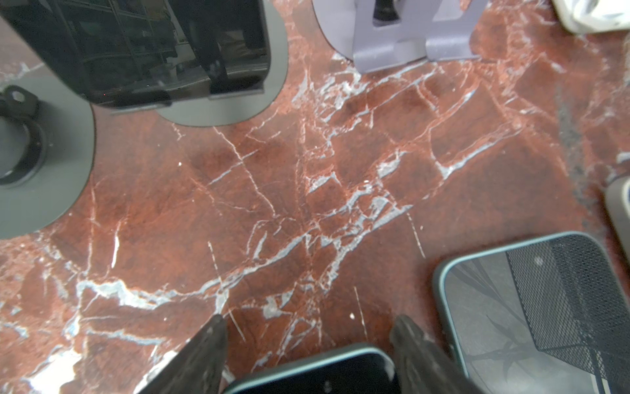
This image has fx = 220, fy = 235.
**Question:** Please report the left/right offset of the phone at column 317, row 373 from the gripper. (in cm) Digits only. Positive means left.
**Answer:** -0.5

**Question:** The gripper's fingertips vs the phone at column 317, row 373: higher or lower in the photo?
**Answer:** higher

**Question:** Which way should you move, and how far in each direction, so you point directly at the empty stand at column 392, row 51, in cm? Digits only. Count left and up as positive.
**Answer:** -4.4, 9.9

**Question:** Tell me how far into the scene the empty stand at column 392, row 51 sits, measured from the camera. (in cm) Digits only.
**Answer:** 10.8

